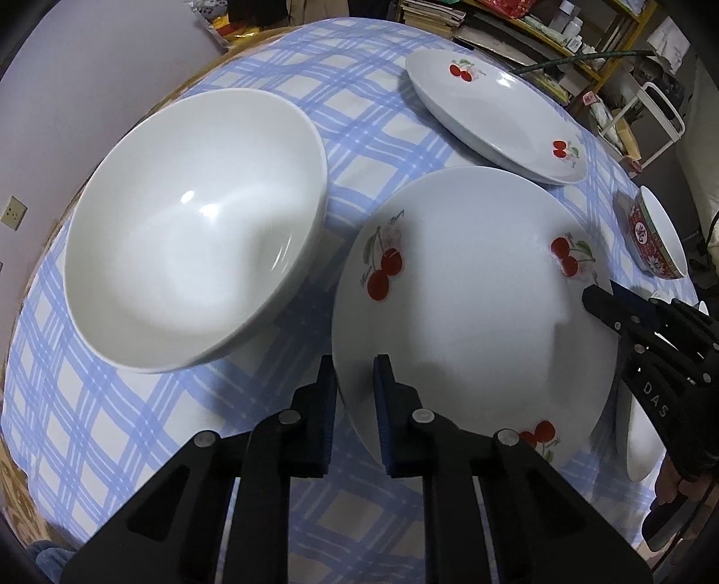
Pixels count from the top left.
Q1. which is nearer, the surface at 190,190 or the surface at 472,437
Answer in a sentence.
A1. Between the surface at 190,190 and the surface at 472,437, the lens is nearest to the surface at 472,437.

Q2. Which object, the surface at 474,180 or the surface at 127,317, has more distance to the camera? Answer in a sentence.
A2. Out of the surface at 474,180 and the surface at 127,317, the one further from the camera is the surface at 474,180.

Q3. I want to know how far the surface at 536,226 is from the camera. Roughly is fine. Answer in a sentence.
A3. The depth at the surface at 536,226 is 16 centimetres.

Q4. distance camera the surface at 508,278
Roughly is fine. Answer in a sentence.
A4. The picture puts the surface at 508,278 at a depth of 15 centimetres.

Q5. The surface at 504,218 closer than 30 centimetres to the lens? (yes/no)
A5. Yes

